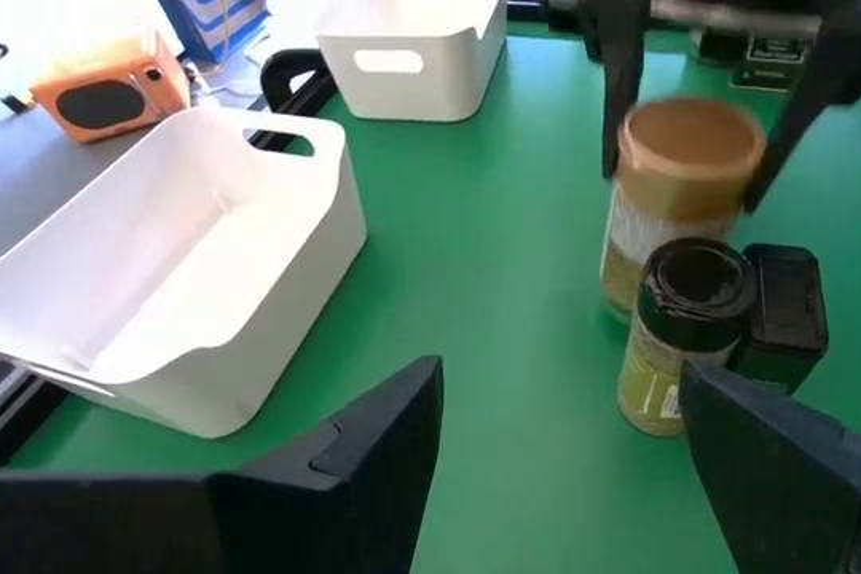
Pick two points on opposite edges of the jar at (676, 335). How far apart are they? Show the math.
Physical size ≈ 4.0 cm
Edges: (632, 326), (733, 348)
Size in the image = sqrt((733 - 632)^2 + (348 - 326)^2) = 103 px
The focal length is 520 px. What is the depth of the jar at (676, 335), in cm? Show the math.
Distance = focal length * physical size / size in the image = 520 * 4.0 / 103 = 20.2 cm
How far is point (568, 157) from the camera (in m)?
0.41
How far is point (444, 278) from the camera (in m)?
0.34
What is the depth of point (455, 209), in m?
0.39
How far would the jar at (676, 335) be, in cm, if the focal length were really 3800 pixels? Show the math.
Distance = focal length * physical size / size in the image = 3800 * 4.0 / 103 = 147.6 cm
